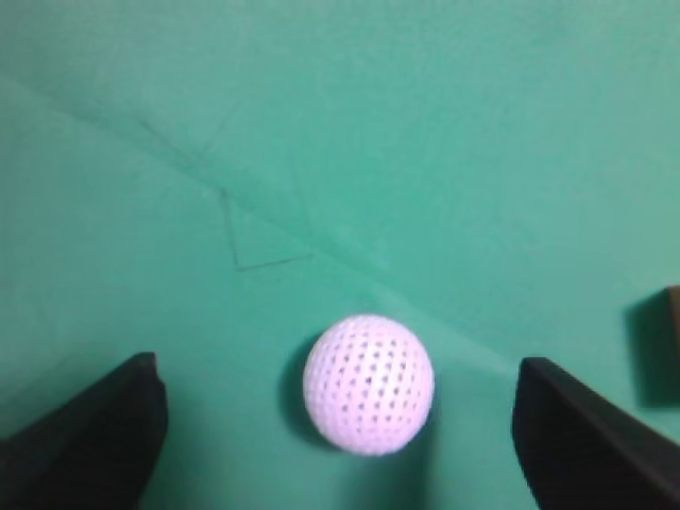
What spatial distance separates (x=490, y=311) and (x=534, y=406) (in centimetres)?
8.3

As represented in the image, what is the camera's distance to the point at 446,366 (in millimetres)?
190

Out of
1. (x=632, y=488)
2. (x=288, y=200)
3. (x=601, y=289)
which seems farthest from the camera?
(x=288, y=200)

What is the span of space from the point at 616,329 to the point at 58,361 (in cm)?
22.3

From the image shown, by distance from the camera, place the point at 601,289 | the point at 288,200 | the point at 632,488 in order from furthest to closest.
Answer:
1. the point at 288,200
2. the point at 601,289
3. the point at 632,488

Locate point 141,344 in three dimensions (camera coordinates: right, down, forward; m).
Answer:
(-0.084, 0.046, 0.219)

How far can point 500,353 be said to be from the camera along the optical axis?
0.612 feet

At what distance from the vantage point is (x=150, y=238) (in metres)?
0.223

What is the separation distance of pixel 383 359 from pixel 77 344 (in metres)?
0.143

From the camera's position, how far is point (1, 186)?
24.4 cm

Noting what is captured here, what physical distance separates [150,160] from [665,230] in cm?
20.1

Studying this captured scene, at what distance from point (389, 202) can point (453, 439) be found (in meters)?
0.089

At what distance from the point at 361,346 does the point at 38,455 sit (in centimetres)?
10.2

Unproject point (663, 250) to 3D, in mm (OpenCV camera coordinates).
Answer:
(108, 5, 177)

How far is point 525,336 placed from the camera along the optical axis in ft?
0.607

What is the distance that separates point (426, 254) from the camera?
0.196 metres

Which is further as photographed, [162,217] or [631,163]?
[162,217]

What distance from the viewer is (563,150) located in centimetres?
18.8

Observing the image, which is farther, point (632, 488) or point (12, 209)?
point (12, 209)

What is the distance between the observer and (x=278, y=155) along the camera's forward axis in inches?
8.40

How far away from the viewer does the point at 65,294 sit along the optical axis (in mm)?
230

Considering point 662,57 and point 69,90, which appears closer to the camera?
point 662,57

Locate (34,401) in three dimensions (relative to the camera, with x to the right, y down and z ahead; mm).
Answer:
(-134, 72, 229)
